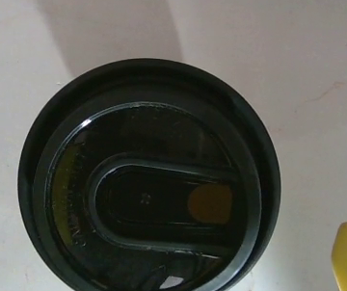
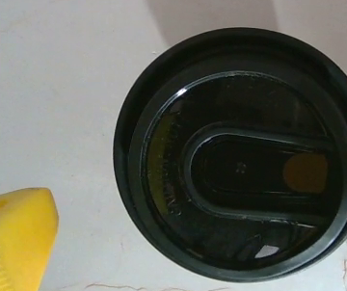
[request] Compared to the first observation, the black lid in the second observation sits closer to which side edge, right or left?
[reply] right
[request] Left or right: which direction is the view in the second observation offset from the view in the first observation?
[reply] left
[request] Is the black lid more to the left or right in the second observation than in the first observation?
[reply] right
